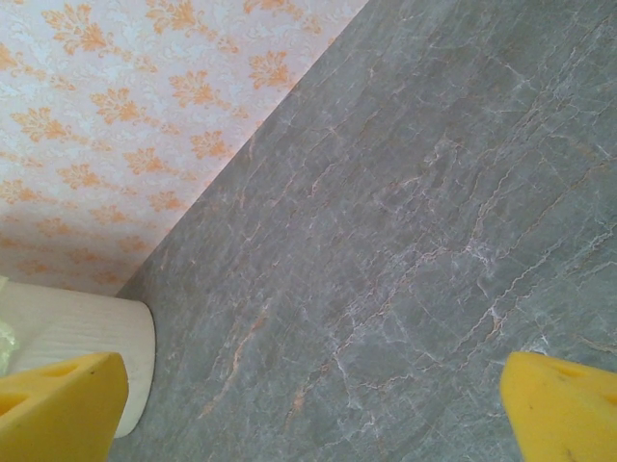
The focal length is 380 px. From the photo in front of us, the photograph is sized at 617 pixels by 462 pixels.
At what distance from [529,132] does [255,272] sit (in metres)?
0.306

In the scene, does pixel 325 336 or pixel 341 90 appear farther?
pixel 341 90

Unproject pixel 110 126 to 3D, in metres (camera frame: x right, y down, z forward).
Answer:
(-0.254, -0.128, 0.471)

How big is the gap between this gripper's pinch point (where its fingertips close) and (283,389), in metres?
0.295

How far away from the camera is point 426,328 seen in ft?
0.882

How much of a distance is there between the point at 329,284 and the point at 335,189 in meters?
0.093

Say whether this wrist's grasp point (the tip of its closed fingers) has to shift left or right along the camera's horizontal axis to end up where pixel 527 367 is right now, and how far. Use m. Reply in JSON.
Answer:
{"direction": "right", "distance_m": 0.048}

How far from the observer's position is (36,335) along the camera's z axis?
488 millimetres

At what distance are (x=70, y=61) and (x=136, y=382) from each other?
1.463 ft

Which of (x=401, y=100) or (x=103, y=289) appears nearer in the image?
(x=401, y=100)

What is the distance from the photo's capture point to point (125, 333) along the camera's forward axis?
1.872 feet

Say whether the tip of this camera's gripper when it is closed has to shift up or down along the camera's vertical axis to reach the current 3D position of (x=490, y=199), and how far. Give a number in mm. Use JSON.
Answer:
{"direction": "up", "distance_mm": 54}

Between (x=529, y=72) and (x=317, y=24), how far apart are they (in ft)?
0.800

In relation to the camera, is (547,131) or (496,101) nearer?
(547,131)

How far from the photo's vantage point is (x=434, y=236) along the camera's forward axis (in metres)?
0.281

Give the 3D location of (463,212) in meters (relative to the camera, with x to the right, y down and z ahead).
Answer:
(0.108, -0.011, 0.268)

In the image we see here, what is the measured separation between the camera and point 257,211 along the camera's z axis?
46.4 centimetres

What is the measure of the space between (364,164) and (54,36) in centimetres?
33.2

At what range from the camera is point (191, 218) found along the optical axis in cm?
60.1

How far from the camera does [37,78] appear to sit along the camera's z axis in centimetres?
40.1

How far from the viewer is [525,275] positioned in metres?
0.229

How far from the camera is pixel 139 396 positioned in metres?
0.571

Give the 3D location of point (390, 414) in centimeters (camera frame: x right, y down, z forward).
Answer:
(5.7, 13.6, 27.4)

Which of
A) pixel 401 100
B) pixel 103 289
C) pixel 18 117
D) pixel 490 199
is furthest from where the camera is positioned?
pixel 103 289

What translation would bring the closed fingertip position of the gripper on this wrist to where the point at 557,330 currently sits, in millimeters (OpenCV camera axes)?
(138, 23, 117)

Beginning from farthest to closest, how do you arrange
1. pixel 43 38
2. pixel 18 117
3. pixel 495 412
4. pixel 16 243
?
pixel 16 243 → pixel 18 117 → pixel 43 38 → pixel 495 412
